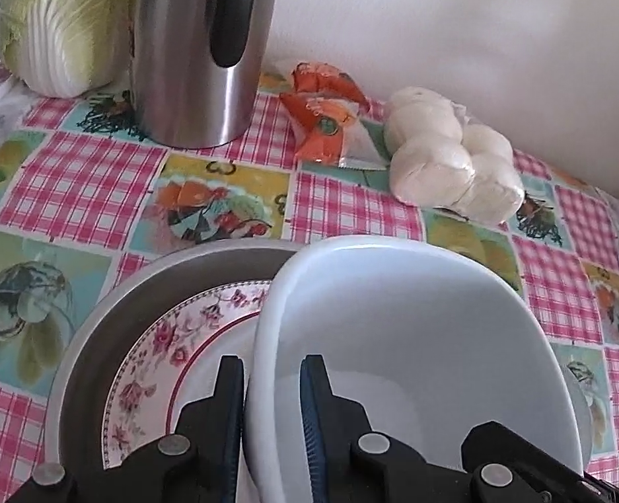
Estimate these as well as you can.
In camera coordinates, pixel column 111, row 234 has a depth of 28.3 centimeters.
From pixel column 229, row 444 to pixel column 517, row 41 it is 56.6 centimeters.
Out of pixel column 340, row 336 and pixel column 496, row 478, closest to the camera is pixel column 496, row 478.
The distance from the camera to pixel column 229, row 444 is 7.8 centimeters.
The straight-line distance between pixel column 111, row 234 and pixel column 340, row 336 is 22.0 centimeters.
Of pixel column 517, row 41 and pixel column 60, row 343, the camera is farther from pixel column 517, row 41.
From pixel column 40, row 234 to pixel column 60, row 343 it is 9.6 centimeters.
